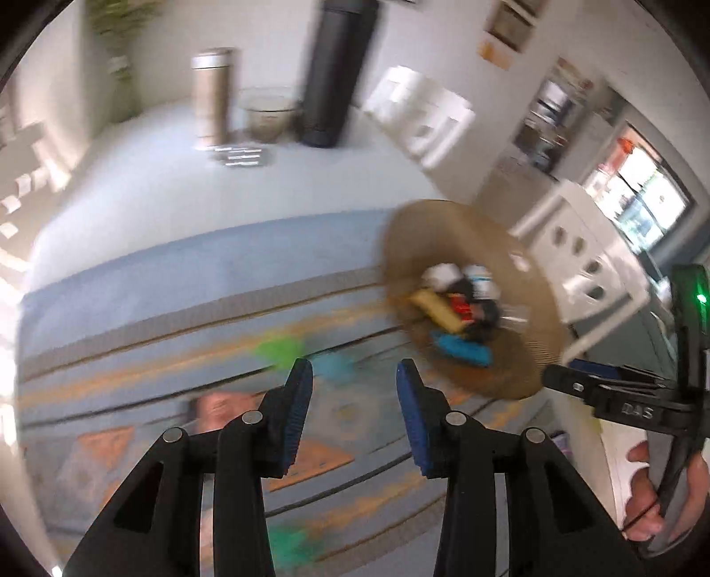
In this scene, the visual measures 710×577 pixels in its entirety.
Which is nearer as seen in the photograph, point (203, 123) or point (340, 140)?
point (203, 123)

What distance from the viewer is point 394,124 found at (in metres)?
0.680

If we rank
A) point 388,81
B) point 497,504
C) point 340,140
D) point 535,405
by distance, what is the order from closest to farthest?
point 497,504 → point 535,405 → point 340,140 → point 388,81

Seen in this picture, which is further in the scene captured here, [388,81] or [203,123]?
[388,81]

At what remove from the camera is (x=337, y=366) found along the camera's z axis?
25.7cm

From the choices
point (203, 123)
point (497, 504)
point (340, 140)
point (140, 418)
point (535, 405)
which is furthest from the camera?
point (340, 140)

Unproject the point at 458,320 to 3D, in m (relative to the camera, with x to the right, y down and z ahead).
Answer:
(0.127, 0.028, 0.306)

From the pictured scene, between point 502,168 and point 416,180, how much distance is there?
11.288 ft

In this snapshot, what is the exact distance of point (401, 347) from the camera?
288 mm

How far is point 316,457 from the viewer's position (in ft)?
0.683

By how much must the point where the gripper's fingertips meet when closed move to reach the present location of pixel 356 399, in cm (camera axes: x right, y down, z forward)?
(0.5, 6.2, 11.6)

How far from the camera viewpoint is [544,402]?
11.45 inches

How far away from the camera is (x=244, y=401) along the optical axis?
202 mm

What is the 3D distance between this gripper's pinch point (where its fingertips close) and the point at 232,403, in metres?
0.131

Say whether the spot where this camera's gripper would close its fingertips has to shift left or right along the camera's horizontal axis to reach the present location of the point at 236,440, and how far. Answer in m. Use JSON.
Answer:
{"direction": "left", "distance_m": 0.032}

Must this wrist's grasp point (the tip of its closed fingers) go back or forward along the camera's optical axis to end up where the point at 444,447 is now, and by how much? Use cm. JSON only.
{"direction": "back", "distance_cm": 6.2}

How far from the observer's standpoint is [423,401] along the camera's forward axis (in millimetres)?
87

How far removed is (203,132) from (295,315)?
394 millimetres

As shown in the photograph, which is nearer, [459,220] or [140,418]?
[140,418]

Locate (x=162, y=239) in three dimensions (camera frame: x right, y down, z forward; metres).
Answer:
(-0.241, -0.072, 0.281)

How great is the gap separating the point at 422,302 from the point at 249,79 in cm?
83.7

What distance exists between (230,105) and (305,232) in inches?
11.70

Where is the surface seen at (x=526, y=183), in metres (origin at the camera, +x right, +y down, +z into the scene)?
(2.389, -1.548, 2.956)

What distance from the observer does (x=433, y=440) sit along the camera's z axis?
0.071 metres

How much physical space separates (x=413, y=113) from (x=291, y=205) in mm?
526

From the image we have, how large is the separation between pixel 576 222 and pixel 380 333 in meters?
0.599

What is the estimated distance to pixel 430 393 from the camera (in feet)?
0.298
